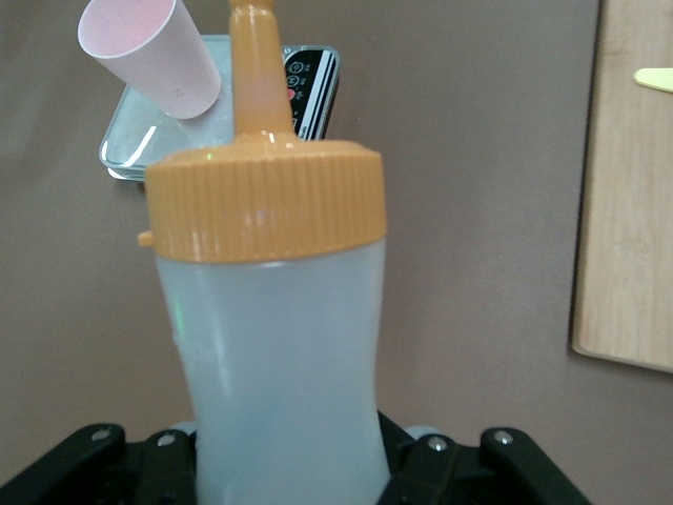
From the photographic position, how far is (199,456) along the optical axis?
97 millimetres

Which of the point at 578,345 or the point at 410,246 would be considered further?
the point at 410,246

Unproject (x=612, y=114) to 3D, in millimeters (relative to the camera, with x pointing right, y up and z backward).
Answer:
(190, 98, -281)

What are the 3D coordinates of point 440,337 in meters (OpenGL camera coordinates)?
(0.069, -0.057, -0.280)

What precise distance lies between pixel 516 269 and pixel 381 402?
0.130 metres

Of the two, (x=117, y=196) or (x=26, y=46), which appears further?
(x=26, y=46)

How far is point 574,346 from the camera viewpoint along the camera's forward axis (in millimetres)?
253

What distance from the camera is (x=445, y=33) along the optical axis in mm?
355

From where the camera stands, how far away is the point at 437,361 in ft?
0.903

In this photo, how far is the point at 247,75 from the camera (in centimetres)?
8.3

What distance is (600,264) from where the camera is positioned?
0.254m

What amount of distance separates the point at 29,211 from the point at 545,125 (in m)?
0.490

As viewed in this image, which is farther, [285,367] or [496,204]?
[496,204]

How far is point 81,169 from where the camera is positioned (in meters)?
0.415

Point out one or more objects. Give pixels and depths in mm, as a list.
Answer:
- cup (153,52): 269 mm
- bottle (279,359): 77 mm

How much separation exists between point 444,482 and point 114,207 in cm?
39.3

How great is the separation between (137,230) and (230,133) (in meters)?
0.131

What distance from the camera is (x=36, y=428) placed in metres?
0.336
